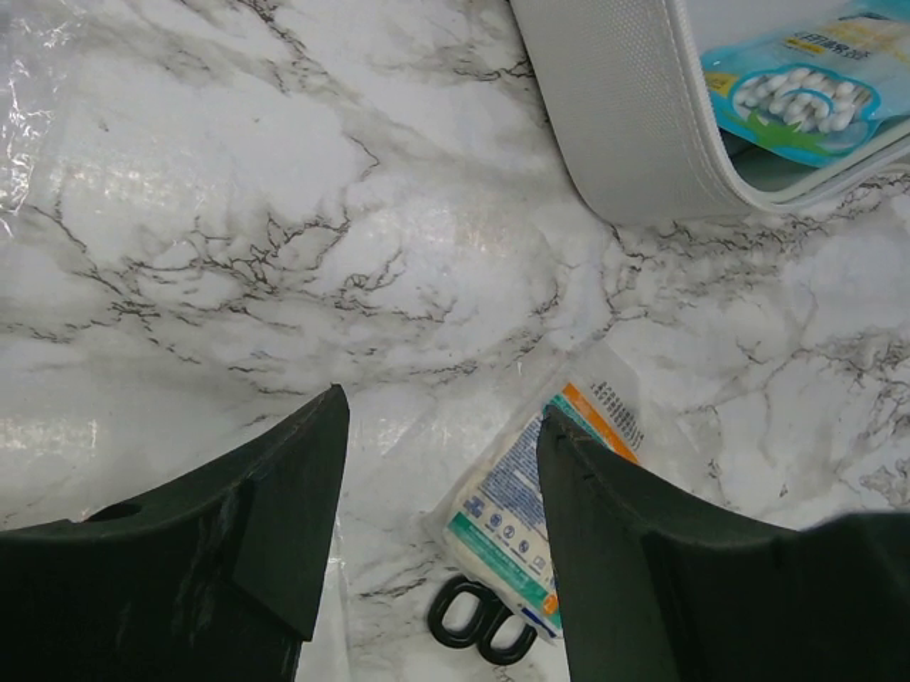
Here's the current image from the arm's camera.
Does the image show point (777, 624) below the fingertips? yes
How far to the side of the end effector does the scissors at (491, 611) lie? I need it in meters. right 0.022 m
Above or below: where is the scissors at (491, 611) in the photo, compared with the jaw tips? below
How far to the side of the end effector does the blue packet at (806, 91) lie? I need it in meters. right 0.151 m
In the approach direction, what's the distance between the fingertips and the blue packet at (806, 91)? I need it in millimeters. 147 mm
